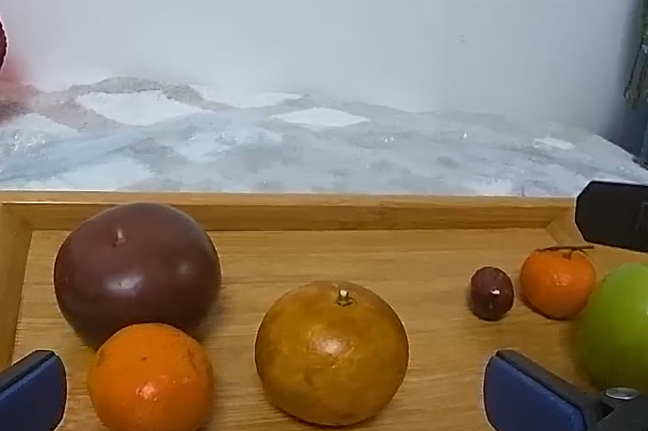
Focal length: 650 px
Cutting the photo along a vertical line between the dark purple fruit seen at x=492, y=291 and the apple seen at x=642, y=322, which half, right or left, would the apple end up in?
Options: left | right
right
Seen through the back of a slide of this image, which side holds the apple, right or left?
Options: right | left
left
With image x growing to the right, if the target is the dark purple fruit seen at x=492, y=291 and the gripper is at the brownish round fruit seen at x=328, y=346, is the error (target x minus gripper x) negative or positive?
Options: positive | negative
positive
